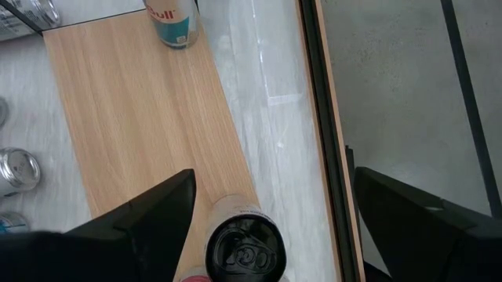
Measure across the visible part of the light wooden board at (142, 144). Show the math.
Real size: about 19.2 cm
Edges: (78, 162), (231, 121)
Apparent size = sqrt((231 - 78)^2 + (162 - 121)^2) = 158 px
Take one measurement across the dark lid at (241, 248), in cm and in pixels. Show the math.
Real size: about 5.0 cm
Edges: (207, 248), (284, 248)
Apparent size = 284 - 207 = 77 px
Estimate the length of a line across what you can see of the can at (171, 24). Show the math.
Real size: about 4.8 cm
Edges: (154, 24), (197, 24)
Apparent size = 197 - 154 = 43 px
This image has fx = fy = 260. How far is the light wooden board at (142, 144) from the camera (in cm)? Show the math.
Distance = focal length * real size / apparent size = 260 * 19.2 / 158 = 31.6 cm
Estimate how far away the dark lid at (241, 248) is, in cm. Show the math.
Distance = focal length * real size / apparent size = 260 * 5.0 / 77 = 16.9 cm
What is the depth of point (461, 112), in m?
1.378
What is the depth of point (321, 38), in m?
0.401
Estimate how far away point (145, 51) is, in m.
0.330
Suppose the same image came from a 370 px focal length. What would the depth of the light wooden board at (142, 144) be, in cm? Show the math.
Distance = focal length * real size / apparent size = 370 * 19.2 / 158 = 45.0 cm
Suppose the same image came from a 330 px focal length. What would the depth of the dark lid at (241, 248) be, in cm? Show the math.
Distance = focal length * real size / apparent size = 330 * 5.0 / 77 = 21.4 cm
